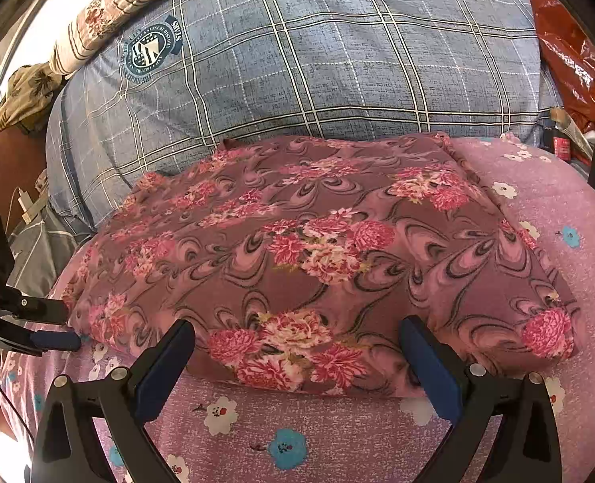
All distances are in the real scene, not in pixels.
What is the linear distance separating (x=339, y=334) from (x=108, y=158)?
0.504 metres

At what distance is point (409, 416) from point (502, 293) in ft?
0.226

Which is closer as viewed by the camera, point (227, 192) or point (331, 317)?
point (331, 317)

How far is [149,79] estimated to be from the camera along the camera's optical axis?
289 millimetres

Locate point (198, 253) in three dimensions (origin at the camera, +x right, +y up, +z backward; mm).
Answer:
(-67, -8, -157)

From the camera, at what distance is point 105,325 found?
0.136m

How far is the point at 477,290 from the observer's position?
0.294 ft

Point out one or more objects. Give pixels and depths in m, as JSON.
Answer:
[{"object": "blue-grey plaid quilt", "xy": [330, 64], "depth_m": 0.252}, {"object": "purple flowered bedsheet", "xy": [370, 426], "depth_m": 0.072}]

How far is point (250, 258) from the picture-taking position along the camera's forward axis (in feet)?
0.453

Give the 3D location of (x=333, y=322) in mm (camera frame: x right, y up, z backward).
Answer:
(16, -35, -103)

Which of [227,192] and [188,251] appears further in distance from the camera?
[227,192]

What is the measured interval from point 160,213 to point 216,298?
168 mm

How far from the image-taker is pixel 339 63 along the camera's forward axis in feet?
0.820

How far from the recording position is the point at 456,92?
22.9 cm

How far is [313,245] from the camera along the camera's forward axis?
128 mm

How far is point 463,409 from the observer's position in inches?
1.81

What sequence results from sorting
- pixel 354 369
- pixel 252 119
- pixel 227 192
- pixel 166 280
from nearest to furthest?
pixel 354 369 → pixel 166 280 → pixel 227 192 → pixel 252 119

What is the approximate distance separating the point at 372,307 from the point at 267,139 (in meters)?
0.243
